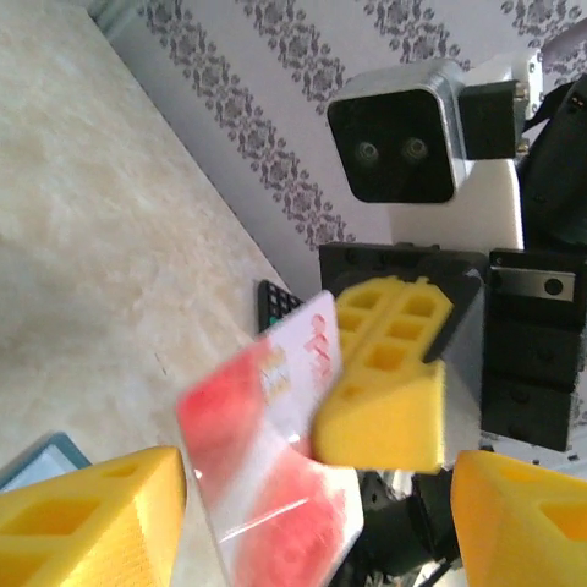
L/R offset to the card seen at x=274, y=465: left: 0.01 meters
